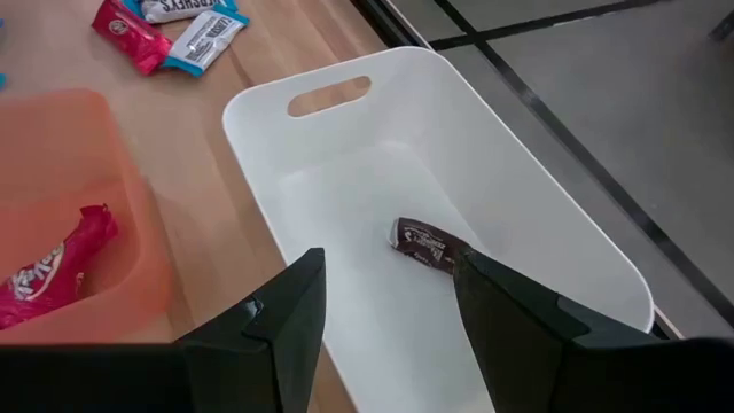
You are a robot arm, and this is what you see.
- Taking min over x of the image's centre point and the red candy at [52, 270], which would be picked, the centre or the object?
[A] the centre [B] the object
- B
- The white tray at [549, 196] would vanish from the frame earliest under a pan in which direction, left or right?
[A] right [B] left
- B
